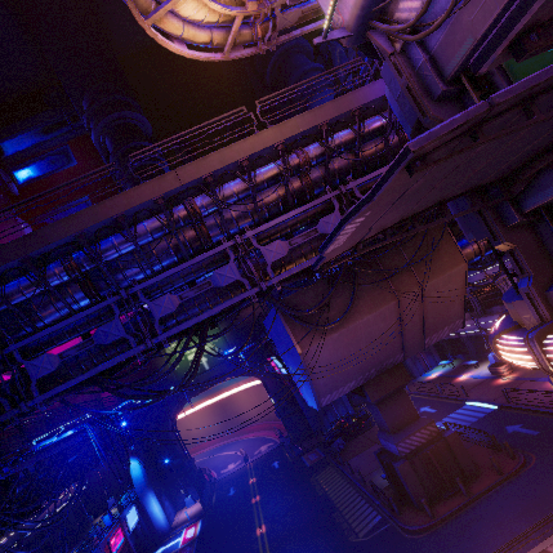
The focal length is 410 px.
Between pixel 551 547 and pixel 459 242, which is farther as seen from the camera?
pixel 459 242

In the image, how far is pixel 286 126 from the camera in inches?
644

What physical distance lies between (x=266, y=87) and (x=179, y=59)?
23.6 m

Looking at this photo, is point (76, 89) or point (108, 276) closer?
point (108, 276)

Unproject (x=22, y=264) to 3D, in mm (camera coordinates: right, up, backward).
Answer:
(-9122, 354, -14933)

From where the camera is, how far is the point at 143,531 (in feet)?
128

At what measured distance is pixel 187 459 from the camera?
49542 mm

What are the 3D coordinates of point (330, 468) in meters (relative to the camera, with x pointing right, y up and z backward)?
(4.80, -17.10, -35.12)

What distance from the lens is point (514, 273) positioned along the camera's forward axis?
30.8 ft

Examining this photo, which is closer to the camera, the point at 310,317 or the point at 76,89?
the point at 310,317

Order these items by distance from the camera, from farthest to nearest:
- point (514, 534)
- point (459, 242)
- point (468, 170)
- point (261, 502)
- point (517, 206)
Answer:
point (261, 502) > point (459, 242) > point (514, 534) > point (517, 206) > point (468, 170)

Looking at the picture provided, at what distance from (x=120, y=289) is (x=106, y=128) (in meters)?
43.3

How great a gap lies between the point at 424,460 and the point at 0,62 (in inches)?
3041

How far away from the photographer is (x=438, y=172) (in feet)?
16.3

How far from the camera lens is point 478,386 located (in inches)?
1418

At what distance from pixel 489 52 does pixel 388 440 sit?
79.7 feet

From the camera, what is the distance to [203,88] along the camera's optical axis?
75.2 m

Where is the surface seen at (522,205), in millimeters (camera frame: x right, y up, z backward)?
(4725, 1322, -8064)

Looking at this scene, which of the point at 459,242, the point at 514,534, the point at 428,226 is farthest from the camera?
the point at 459,242

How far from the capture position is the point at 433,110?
29.2 feet

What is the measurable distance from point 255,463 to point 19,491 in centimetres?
3838

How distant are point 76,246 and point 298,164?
9.24 meters

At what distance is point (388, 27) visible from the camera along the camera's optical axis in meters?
8.43
